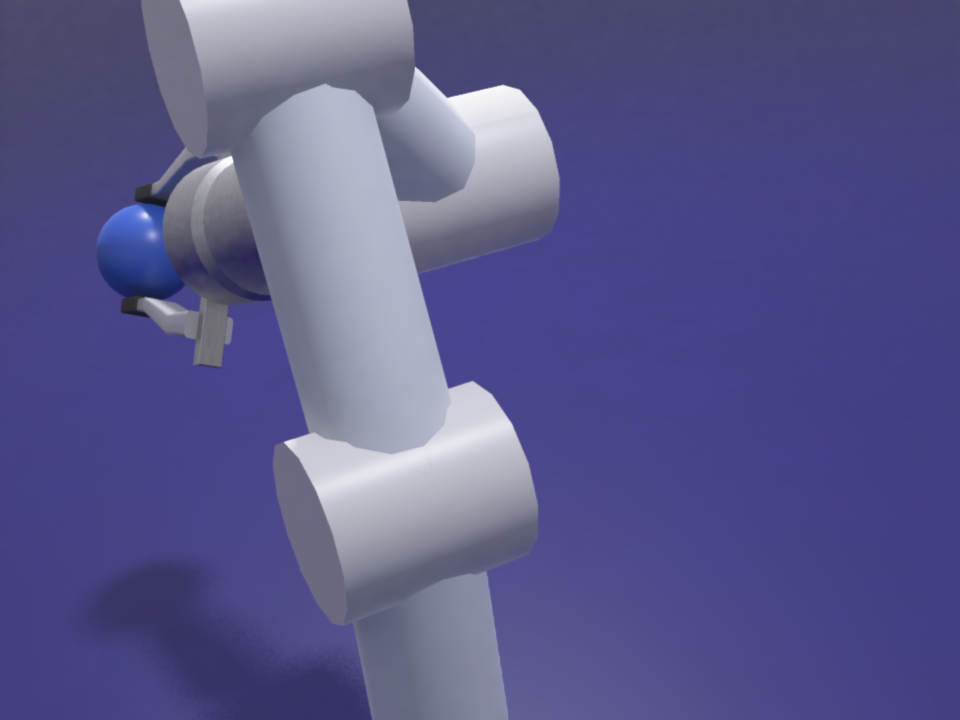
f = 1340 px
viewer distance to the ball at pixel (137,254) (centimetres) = 68.2
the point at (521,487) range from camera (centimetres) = 40.5
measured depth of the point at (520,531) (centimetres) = 41.0
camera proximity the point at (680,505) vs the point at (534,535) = point at (534,535)
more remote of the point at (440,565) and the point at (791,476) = point at (791,476)
